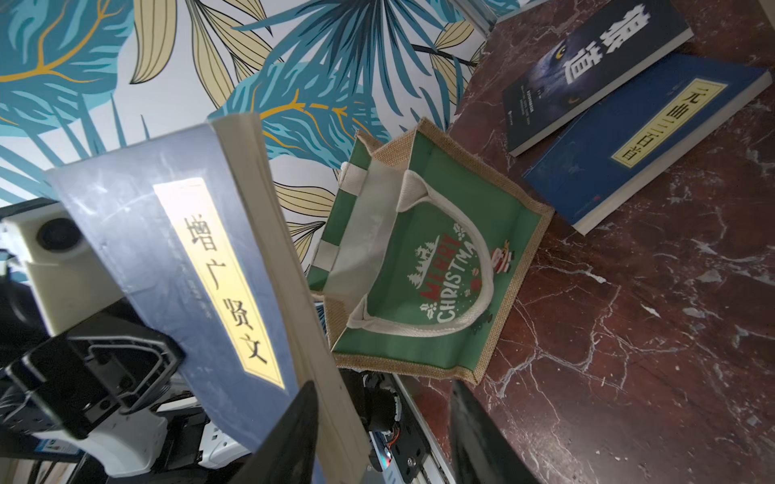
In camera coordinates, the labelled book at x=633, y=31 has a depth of 333mm.
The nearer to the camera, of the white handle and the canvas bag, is the white handle.
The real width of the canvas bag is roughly 289mm.
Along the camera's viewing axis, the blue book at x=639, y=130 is 305mm out.
